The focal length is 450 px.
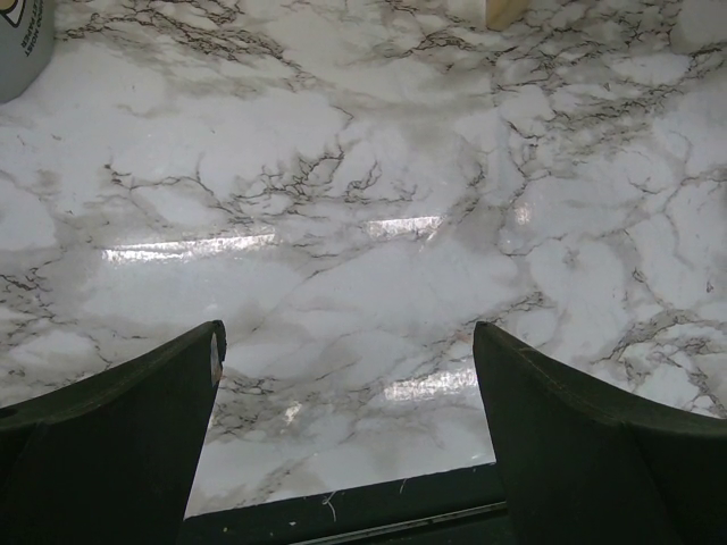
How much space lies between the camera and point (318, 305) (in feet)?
0.97

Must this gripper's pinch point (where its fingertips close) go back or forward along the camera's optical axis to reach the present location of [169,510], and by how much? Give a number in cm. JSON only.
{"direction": "back", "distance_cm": 4.0}

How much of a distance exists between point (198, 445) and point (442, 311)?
21.3 cm

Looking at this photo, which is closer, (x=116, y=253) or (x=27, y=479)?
(x=27, y=479)

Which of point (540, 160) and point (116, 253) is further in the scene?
point (540, 160)

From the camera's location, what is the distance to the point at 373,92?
0.31 metres

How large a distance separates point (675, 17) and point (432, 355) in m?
0.35

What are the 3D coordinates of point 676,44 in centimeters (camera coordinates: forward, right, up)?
(36.4, 25.6, 19.3)

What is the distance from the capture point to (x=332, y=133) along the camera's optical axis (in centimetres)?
30.2

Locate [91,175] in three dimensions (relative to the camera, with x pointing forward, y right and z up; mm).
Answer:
(270, -169, 63)

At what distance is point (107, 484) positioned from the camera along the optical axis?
84 millimetres

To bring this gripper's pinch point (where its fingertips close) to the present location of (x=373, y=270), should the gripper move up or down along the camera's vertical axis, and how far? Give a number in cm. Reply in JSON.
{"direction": "up", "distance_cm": 2.4}

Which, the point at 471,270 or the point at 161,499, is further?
the point at 471,270

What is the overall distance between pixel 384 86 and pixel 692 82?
0.27 m

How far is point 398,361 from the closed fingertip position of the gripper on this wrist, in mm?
163

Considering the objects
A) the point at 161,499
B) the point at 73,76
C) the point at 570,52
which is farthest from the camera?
the point at 570,52

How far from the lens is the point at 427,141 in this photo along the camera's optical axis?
0.32m

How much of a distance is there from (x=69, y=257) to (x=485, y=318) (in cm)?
27.3

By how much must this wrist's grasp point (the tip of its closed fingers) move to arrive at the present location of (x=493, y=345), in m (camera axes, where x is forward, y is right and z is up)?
(-0.023, 0.042, -0.001)

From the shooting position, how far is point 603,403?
8.0 centimetres

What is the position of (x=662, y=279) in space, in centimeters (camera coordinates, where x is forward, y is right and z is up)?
(35.2, 23.7, -0.2)

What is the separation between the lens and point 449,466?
1.017 feet

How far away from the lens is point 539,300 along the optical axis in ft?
1.08

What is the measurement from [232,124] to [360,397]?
0.20m

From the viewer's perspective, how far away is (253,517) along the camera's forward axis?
0.28m

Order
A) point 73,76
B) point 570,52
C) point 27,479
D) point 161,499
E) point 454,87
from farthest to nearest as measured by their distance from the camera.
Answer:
point 570,52 > point 454,87 > point 73,76 > point 161,499 > point 27,479

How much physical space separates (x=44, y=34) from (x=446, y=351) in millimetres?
316
